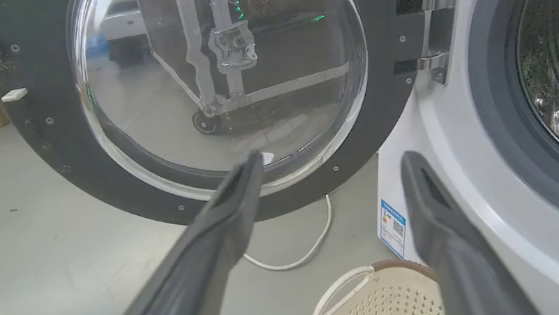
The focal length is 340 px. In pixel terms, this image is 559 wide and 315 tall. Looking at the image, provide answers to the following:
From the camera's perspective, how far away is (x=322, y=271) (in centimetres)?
73.1

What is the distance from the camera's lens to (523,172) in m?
0.39

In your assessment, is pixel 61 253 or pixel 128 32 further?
pixel 61 253

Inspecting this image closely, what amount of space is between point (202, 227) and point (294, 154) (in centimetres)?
35.7

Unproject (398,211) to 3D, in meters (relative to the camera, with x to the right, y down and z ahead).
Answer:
(0.225, 0.102, 0.624)

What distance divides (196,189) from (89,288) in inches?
20.59

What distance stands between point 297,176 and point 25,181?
1.16 metres

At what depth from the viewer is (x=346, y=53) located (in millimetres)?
409

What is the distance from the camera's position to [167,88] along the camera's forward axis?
382 mm

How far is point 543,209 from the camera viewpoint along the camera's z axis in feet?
1.23

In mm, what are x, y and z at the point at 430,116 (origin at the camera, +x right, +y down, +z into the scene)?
(229, -64, 500)

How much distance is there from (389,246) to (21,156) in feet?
4.59

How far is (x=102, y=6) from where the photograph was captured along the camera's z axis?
0.34 m

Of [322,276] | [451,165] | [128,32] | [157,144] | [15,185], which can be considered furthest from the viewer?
[15,185]

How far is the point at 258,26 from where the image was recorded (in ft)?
1.22

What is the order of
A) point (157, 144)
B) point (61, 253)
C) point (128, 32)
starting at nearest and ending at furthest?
point (128, 32)
point (157, 144)
point (61, 253)

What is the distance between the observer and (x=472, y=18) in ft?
1.29

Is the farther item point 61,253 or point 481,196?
point 61,253

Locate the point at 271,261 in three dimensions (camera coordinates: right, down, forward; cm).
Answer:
(-1.8, 23.9, 79.3)

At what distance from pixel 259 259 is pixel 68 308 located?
1.316 ft

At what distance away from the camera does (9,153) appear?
1.43 m

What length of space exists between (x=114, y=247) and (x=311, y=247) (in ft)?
1.58
